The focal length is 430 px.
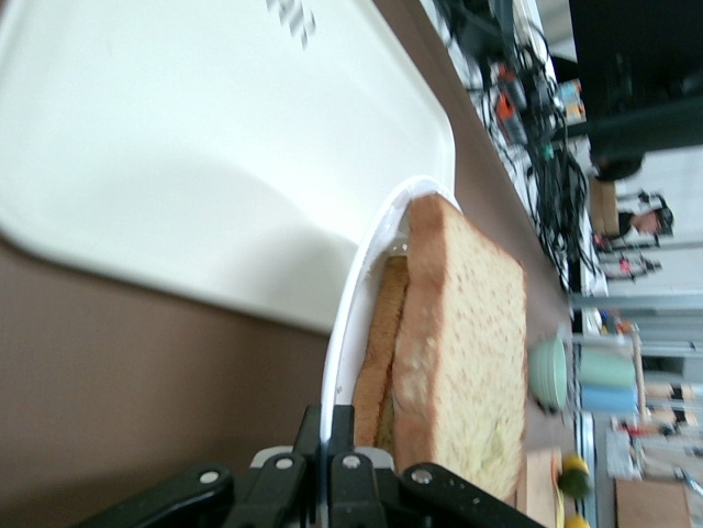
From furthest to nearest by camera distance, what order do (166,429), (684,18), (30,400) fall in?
(684,18) > (166,429) > (30,400)

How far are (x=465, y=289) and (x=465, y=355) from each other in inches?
1.19

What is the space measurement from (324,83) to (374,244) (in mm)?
157

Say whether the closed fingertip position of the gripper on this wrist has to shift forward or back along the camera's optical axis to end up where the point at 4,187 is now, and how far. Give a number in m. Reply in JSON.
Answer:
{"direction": "back", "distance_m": 0.025}

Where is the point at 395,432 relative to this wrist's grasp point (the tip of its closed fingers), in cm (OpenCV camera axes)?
(2.7, 0.5, 0.9)

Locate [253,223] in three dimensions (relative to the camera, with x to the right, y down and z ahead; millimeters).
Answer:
(-56, -25, 232)

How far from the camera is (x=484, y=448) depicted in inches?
7.91

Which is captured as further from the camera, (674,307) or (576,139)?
(674,307)

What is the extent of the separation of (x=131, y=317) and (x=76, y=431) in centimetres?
4.5

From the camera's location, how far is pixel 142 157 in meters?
0.18

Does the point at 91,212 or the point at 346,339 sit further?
the point at 346,339

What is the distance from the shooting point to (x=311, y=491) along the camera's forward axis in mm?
128

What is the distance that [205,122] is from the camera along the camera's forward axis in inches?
8.28

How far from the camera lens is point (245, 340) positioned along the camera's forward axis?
0.735 ft

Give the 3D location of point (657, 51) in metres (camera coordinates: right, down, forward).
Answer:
(0.558, -0.401, 0.779)

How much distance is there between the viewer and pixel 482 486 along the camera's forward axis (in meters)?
0.20

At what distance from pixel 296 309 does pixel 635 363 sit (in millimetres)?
985

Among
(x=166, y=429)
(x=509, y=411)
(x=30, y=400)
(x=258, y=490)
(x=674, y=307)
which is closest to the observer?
(x=258, y=490)

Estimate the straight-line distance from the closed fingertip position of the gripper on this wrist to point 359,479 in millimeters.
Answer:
56

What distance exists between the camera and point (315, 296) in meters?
0.27

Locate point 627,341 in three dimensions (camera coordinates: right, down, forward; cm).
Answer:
(63.9, 17.0, 98.8)

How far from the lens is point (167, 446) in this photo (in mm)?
183

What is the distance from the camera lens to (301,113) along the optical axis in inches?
10.71

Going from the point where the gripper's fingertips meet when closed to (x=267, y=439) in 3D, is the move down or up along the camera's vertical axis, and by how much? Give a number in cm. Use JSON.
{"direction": "down", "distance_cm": 3.1}

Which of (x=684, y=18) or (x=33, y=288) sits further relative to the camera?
(x=684, y=18)

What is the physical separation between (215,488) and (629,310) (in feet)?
4.62

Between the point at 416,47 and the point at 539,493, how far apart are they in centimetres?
73.0
